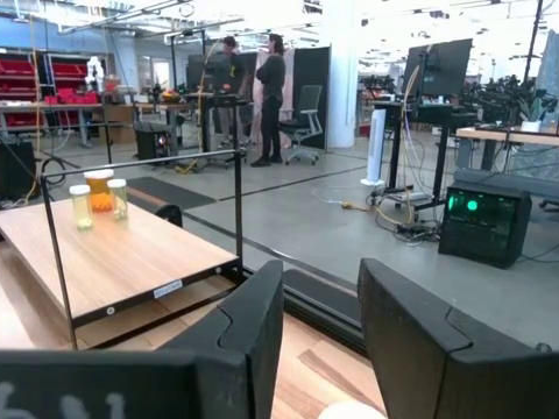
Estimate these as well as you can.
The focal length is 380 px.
the spot at x=161, y=111 depth value (m) = 4.64
the spot at x=255, y=98 distance from lens (m) = 4.68
depth margin the spot at x=432, y=75 over the spot at x=489, y=136 (m) = 0.59
distance from the spot at x=255, y=98 to the spot at x=416, y=274 (m) = 3.13
